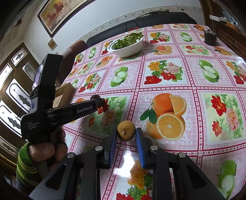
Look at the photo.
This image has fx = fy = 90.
> Need to know if the point at (169,110) is further from the camera than the round brown fruit located at (125,132). Yes or no?
Yes.
> Estimate the camera's range to the point at (194,158). Report lengths in m.
0.089
> I need the depth offset of the point at (133,82) relative to the point at (159,152), please. Report lengths in m.
0.154
> The point at (122,41) — depth? Report lengths in m.
0.308
> What is the distance between the camera and the point at (135,115)? Report lengths in m.
0.170
> Can you tell how far the point at (51,111) is from the camera? Report lengths in m.
0.080
